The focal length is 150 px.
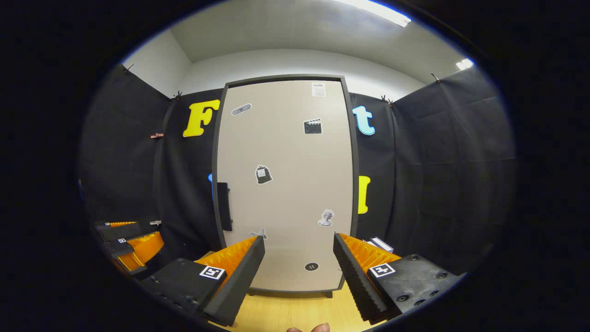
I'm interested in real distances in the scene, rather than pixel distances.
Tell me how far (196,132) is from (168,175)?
372mm

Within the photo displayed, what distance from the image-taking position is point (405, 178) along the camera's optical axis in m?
0.853

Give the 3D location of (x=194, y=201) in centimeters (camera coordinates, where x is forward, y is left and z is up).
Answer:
(76.2, 64.6, -23.0)

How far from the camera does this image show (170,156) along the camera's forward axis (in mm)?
691

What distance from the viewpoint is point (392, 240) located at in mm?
852

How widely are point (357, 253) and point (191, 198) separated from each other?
3.204 feet

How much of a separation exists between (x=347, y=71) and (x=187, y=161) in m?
1.716

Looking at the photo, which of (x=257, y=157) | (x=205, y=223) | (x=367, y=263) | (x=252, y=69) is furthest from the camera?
(x=252, y=69)

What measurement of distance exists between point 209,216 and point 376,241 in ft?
3.059

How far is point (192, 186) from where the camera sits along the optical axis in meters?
0.771

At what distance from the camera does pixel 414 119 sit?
745 millimetres

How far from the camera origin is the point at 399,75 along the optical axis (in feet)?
4.196

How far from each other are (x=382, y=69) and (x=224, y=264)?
2306 millimetres

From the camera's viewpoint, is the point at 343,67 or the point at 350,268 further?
the point at 343,67

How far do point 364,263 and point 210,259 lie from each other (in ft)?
0.414

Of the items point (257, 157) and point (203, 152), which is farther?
point (203, 152)

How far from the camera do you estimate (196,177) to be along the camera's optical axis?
0.787m

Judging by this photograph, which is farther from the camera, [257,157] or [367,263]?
[257,157]

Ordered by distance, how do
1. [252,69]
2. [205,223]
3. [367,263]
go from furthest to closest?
[252,69]
[205,223]
[367,263]

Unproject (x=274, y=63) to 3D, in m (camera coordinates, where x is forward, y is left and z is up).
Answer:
(1.078, 0.213, 1.176)

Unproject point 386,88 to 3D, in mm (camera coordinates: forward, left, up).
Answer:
(1173, -1000, 1014)

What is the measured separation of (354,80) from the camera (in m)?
1.147

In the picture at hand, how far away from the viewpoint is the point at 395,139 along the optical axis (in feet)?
3.051
